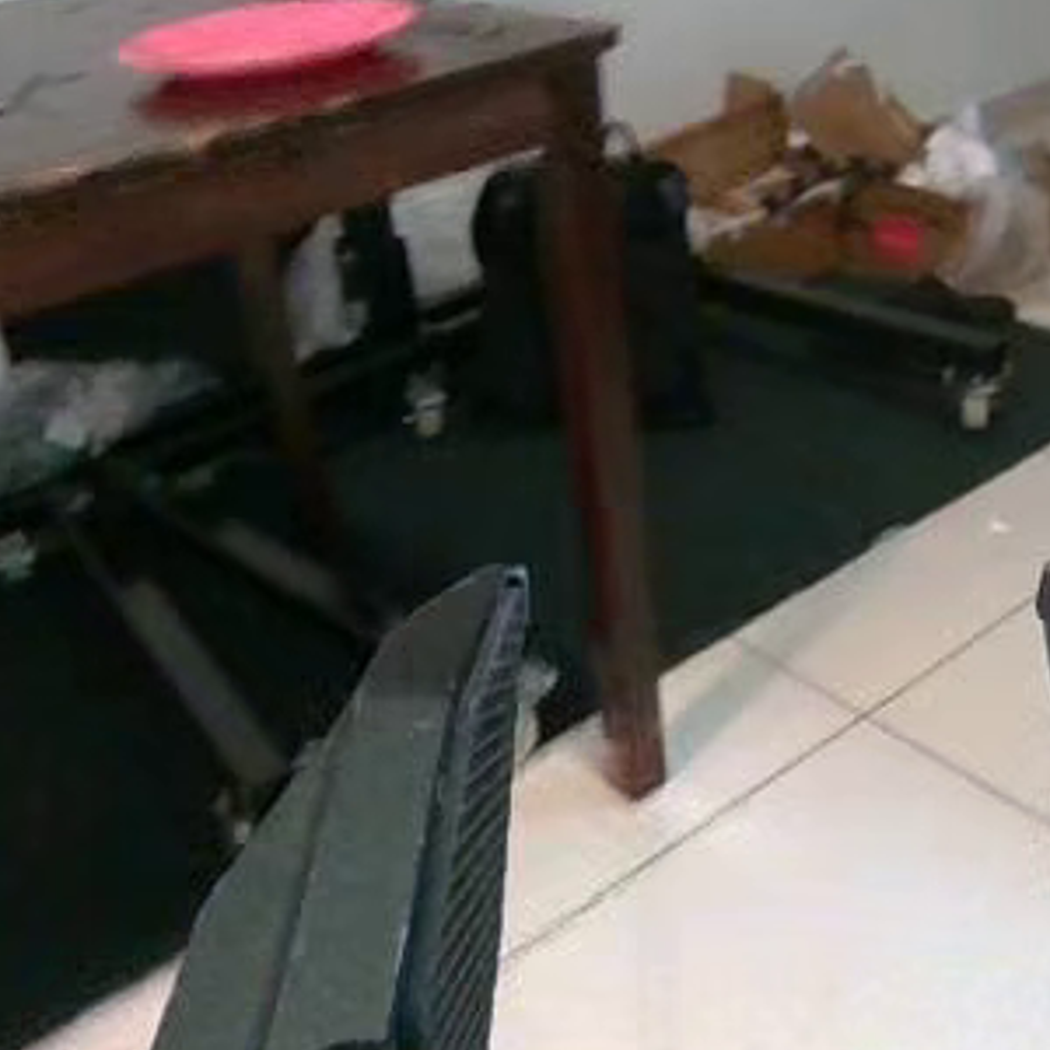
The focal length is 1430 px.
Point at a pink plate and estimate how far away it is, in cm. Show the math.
Pixel: (292, 33)
Endpoints: (120, 58), (418, 16)
Size in pixels = √((418 - 120)² + (58 - 16)²) = 301 px
Actual size ≈ 19.2 cm
Distance = focal length · actual size / size in pixels = 1430 · 19.2 / 301 = 91.2 cm
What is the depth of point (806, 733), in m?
1.251
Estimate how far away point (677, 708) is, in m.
1.297
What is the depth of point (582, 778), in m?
1.227
